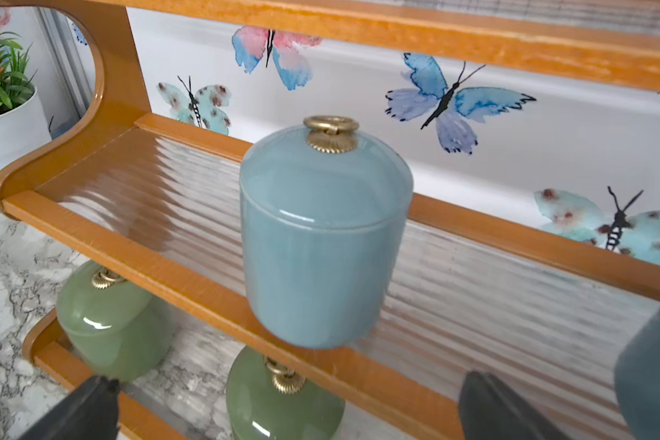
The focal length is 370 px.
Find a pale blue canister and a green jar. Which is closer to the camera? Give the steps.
Pale blue canister: pixel (327, 184), depth ≈ 13.8 cm
Green jar: pixel (115, 322), depth ≈ 26.1 cm
Depths: 13.8 < 26.1
Answer: pale blue canister
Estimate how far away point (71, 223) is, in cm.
24.1
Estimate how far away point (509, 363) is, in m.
0.174
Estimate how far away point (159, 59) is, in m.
0.572
